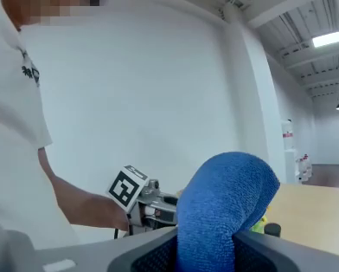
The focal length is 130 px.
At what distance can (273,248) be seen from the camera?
0.040 metres

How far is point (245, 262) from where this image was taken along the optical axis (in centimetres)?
4.8

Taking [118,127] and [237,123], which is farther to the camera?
[237,123]

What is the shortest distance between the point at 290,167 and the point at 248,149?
949 mm

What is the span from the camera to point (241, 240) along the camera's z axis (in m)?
0.057

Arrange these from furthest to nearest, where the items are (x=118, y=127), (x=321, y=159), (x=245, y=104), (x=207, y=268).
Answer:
(x=321, y=159)
(x=245, y=104)
(x=118, y=127)
(x=207, y=268)

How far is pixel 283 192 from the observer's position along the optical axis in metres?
0.553

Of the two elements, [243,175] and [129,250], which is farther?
[243,175]

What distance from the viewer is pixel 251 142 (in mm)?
1218

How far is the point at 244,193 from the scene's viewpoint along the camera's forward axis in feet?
0.255

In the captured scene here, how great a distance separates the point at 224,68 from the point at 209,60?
206mm

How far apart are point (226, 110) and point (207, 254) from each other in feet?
4.323

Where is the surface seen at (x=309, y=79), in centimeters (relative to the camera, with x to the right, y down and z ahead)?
(406.7, -207.8, 253.6)

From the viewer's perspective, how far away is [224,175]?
8.7 centimetres

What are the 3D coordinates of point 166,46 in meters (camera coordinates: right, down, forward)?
(-0.056, -0.738, 1.038)

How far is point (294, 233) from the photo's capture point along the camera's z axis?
9.51 inches

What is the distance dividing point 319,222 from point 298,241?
161 millimetres
